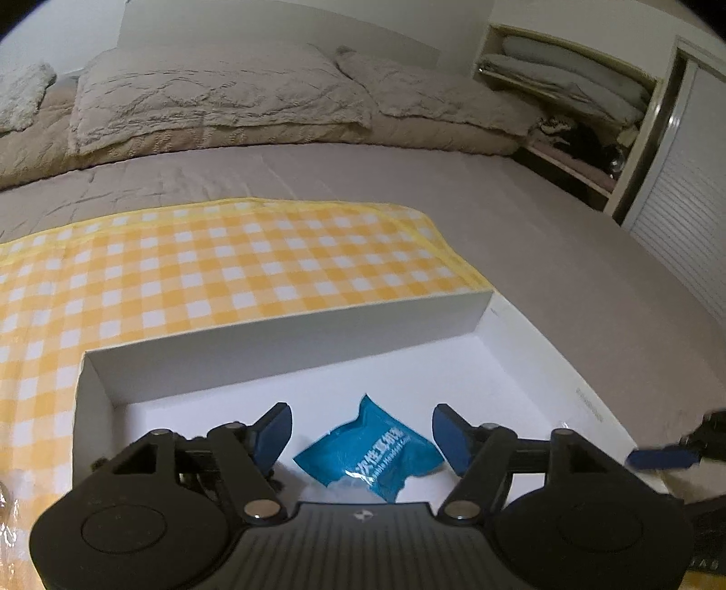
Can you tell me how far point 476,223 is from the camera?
0.533 m

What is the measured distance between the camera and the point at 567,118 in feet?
3.463

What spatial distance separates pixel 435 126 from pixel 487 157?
0.910 feet

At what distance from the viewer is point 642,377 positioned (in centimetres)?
33.1

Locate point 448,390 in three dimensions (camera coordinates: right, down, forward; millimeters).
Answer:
(64, 43, 249)

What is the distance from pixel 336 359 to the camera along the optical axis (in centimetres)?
24.0

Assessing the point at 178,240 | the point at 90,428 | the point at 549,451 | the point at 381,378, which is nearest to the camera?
the point at 549,451

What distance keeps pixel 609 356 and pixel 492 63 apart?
4.446 ft

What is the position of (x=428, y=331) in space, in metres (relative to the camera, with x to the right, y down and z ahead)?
(0.053, -0.001, 0.274)

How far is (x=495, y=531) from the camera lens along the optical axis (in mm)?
52

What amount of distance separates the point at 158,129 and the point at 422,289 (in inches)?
22.91

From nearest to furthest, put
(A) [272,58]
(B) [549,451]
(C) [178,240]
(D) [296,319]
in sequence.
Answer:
1. (B) [549,451]
2. (D) [296,319]
3. (C) [178,240]
4. (A) [272,58]

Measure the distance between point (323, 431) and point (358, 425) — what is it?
2.5 cm

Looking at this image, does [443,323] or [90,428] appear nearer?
[90,428]

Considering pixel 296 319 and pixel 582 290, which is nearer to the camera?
pixel 296 319

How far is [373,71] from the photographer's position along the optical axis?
2.589 feet

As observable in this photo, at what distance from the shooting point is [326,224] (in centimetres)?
39.7

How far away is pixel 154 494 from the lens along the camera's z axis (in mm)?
58

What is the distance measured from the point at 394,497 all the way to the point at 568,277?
47.7 centimetres

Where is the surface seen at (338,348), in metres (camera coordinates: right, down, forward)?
(-0.018, 0.011, 0.235)

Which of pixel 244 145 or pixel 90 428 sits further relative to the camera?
pixel 244 145

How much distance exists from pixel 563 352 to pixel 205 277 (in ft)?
1.221

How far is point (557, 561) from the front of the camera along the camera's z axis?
4.1cm
